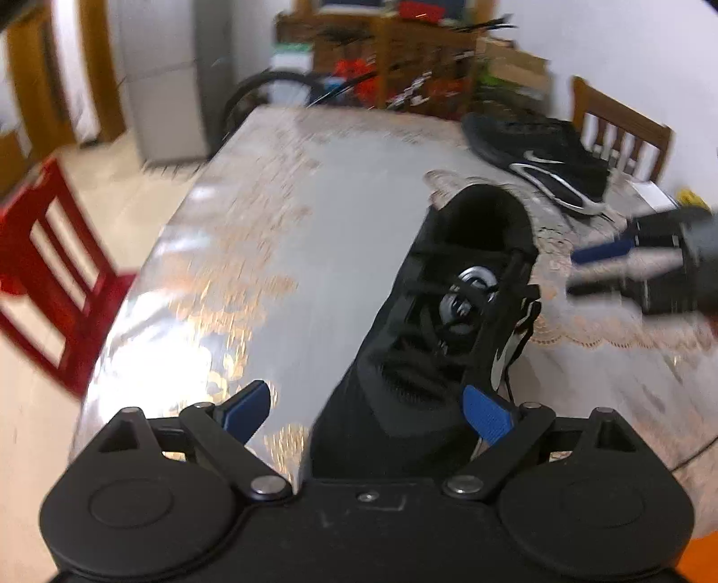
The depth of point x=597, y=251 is 22.7 centimetres.
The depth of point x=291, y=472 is 21.2 centimetres.
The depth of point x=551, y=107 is 145.8 centimetres.
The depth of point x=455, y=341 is 19.0 centimetres.
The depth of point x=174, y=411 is 22.6 centimetres.
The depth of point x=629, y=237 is 20.8 centimetres.
